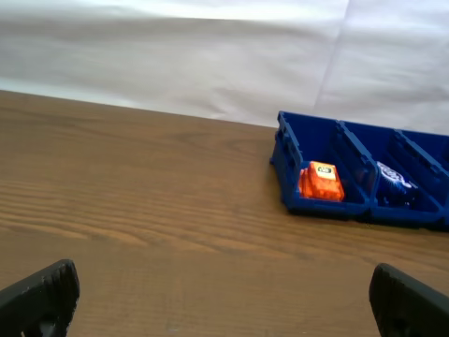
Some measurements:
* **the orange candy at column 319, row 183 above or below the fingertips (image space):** Above.
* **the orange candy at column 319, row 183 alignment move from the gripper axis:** Right: 0.111 m / down: 0.115 m.
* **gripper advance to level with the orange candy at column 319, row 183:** 0.274 m.
